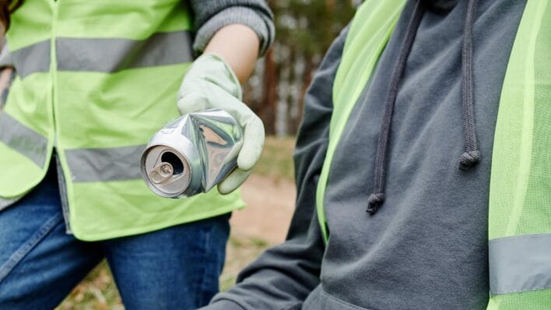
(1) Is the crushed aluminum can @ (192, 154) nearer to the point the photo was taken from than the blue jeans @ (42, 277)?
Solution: Yes.
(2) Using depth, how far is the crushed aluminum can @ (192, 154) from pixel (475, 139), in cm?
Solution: Approx. 28.7 centimeters.
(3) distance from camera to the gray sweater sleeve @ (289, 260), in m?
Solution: Approx. 1.271 meters.
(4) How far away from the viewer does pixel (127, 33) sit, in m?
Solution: Approx. 1.300 meters.
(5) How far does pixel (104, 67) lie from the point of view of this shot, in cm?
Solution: Approx. 130.4 centimeters.
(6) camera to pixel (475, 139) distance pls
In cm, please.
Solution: Approx. 100.5 centimeters.
